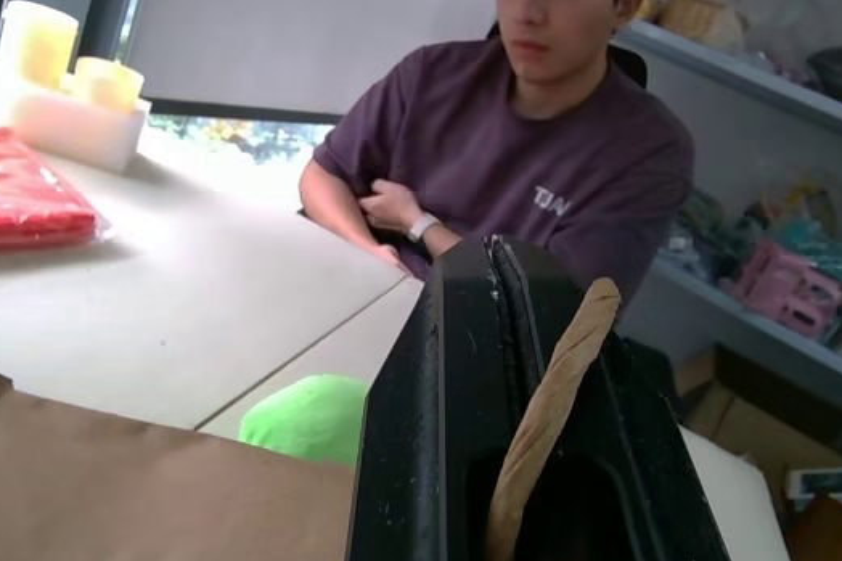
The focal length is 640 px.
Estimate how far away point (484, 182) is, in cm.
90.1
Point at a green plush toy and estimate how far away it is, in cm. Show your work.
Position in the image: (309, 421)
Edges: (297, 455), (308, 378)
Span in pixels = sqrt((308 - 297)**2 + (455 - 378)**2) = 78 px
Actual span ~ 4.1 cm
Depth = focal length * actual span / span in pixels = 640 * 4.1 / 78 = 33.6 cm
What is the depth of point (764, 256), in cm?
146.4
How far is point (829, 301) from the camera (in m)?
1.387
